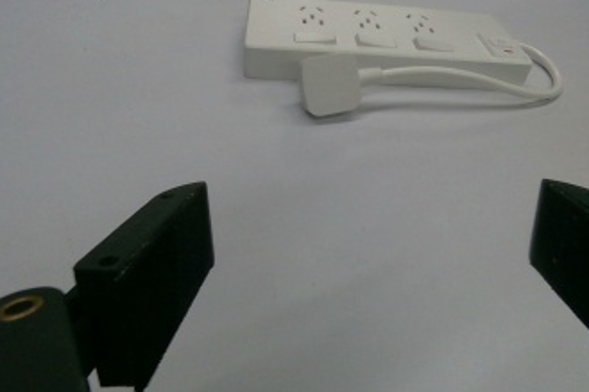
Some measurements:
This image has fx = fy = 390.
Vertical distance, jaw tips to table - 69 mm.
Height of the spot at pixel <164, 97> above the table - 0 mm.
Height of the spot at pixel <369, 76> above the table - 26 mm.
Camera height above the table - 154 mm.
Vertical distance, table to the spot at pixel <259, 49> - 23 mm.
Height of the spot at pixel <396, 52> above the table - 25 mm.
